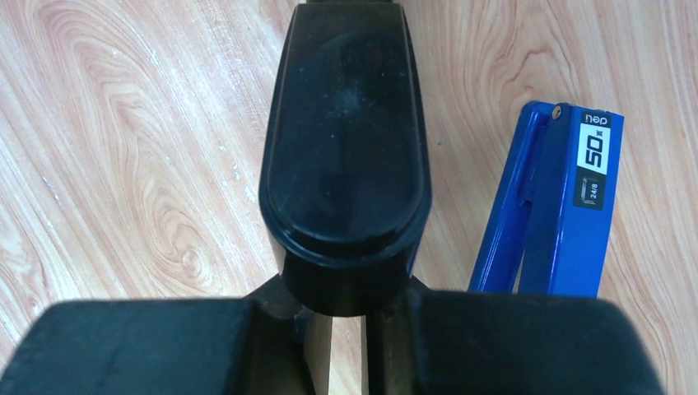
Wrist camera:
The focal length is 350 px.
The gap between the jaw tips and the blue stapler at (548, 225) is about 0.091 m.
